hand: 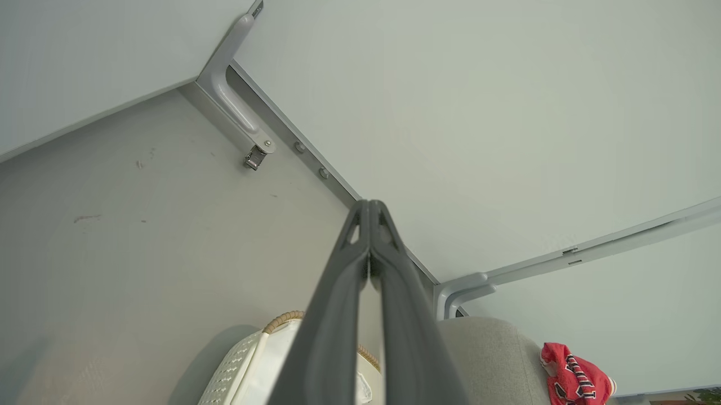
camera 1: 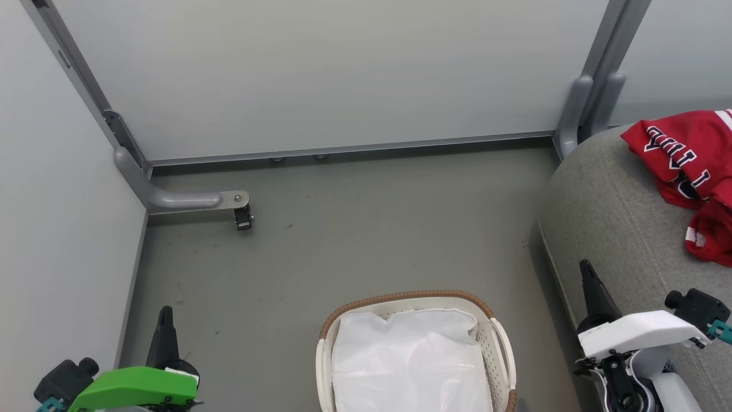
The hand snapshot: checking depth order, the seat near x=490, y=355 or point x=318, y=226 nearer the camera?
The seat near x=490, y=355.
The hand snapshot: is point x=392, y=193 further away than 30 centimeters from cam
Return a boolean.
True
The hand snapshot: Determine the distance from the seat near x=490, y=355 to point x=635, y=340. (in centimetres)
72.8 centimeters.
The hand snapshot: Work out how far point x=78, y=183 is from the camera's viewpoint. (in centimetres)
36.1 centimeters.
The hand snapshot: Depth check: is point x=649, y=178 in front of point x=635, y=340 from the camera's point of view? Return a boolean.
True
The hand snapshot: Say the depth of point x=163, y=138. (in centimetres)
47.7 centimeters.
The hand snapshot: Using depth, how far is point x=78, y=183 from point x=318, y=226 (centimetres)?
44.2 centimeters.
